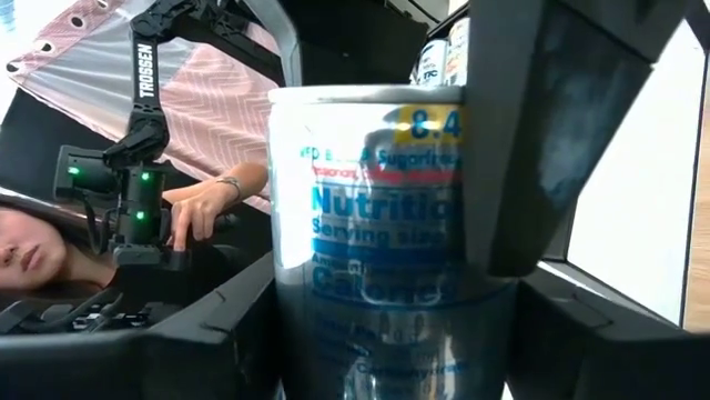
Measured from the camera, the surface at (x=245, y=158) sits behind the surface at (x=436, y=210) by 204.5 centimeters.
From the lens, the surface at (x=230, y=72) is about 221.7 centimeters away.
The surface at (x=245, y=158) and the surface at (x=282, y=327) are 213.9 centimeters apart.
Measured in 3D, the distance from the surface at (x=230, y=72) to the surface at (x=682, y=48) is 227.8 centimeters.
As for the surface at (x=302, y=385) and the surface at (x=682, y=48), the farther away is the surface at (x=682, y=48).
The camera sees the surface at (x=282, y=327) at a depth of 7.5 centimeters.
